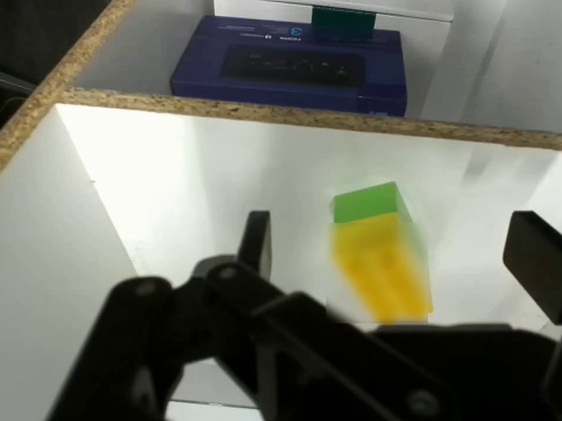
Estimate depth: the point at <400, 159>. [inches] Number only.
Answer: 7.8
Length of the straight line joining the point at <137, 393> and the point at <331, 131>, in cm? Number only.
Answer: 14.3
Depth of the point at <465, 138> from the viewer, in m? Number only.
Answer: 0.187
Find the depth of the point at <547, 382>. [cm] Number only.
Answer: 6.9
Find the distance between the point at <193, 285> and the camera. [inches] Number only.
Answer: 4.5
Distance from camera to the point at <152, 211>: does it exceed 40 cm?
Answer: No
